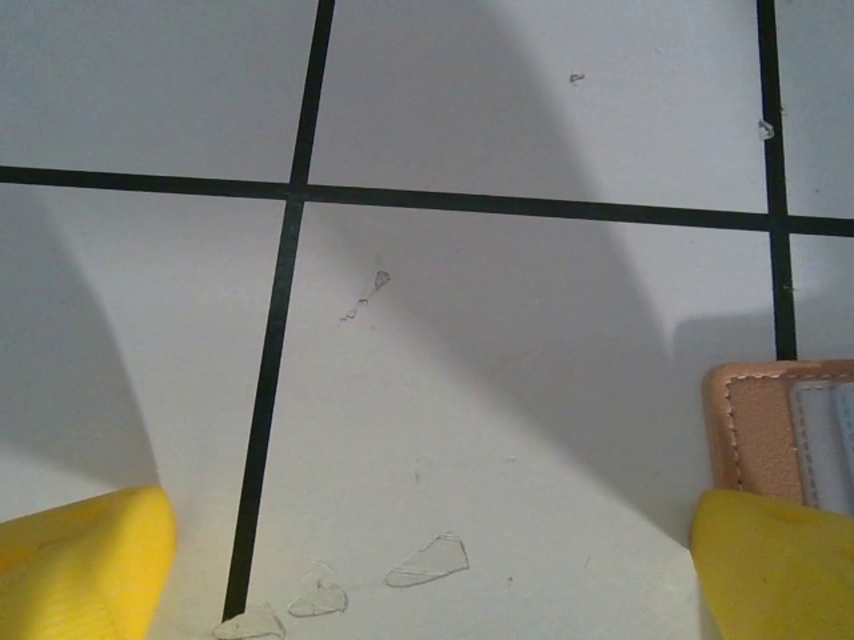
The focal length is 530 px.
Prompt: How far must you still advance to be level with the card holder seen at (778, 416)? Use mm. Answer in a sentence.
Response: Along the tool axis, the card holder seen at (778, 416) sits beyond the tool tip by 10 millimeters.

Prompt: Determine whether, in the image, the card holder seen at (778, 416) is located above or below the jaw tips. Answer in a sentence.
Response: In the image, the card holder seen at (778, 416) is above the jaw tips.

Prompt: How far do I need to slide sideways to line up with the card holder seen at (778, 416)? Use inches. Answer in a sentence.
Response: Measured left/right from the fingertips, the card holder seen at (778, 416) sits 2.5 inches to the right.

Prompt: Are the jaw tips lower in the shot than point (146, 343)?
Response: Yes.

